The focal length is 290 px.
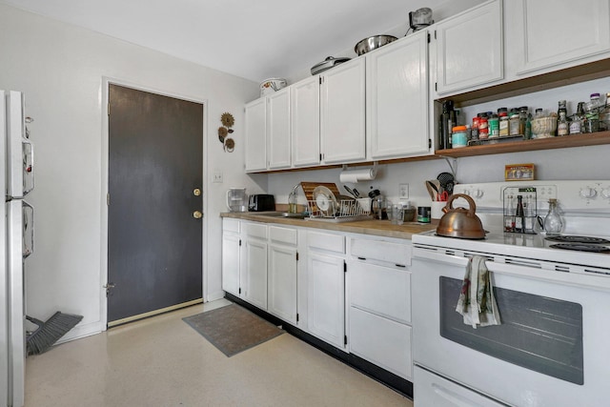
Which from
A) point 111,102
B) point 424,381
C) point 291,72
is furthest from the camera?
point 291,72

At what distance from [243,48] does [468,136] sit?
209cm

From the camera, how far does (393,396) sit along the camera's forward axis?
1616 millimetres

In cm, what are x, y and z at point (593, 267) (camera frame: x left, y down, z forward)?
(-97, 22, 97)

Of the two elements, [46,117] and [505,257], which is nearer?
[505,257]

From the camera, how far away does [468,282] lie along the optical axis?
47.0 inches

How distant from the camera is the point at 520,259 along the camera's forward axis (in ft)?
3.64

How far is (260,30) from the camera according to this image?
2.39 meters

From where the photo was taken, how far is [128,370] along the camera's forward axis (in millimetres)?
1863

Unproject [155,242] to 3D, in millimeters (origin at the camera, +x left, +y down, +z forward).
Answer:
(1398, 366, 2693)

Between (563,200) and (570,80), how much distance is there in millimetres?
641

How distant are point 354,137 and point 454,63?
30.9 inches

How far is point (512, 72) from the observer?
1.50 meters

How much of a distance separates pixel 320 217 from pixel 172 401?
1.45 meters

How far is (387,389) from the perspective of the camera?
167 centimetres

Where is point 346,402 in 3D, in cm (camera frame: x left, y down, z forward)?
(-23, 109, 157)

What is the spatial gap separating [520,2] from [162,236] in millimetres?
3063

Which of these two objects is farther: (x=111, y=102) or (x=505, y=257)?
(x=111, y=102)

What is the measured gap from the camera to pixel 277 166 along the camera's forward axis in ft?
9.55

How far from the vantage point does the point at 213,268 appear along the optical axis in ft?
10.1

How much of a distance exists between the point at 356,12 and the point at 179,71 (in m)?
1.77

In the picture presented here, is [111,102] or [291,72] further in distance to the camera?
[291,72]

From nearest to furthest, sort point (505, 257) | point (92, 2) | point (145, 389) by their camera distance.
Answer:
point (505, 257) → point (145, 389) → point (92, 2)
